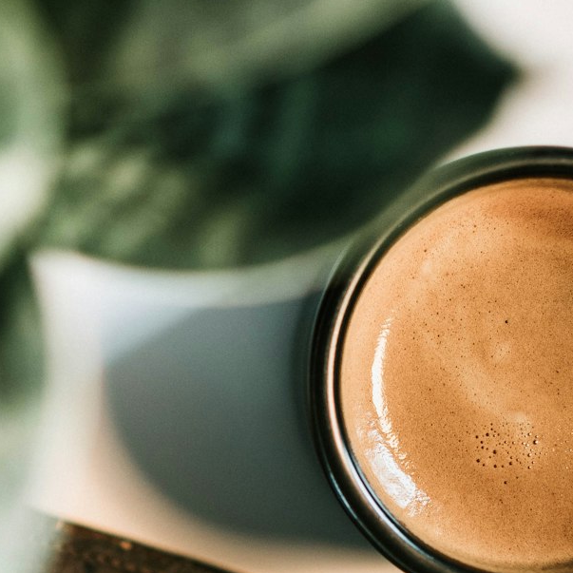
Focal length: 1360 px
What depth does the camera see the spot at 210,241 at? 8.3 inches.
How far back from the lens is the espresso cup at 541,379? 7.8 inches.
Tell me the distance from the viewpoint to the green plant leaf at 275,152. 8.3 inches.
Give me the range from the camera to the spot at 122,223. 8.3 inches.
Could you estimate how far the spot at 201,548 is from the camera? 8.4 inches.
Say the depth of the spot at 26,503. 8.4 inches.
